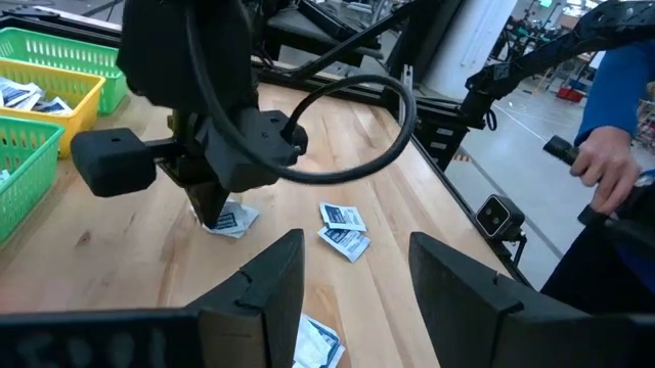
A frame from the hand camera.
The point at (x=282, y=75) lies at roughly 74 cm from the camera.
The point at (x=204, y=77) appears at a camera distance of 16 cm.
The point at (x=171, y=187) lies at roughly 37 cm from the camera.
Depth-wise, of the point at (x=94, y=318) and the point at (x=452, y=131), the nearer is the point at (x=94, y=318).
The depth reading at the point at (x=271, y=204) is 40 cm.
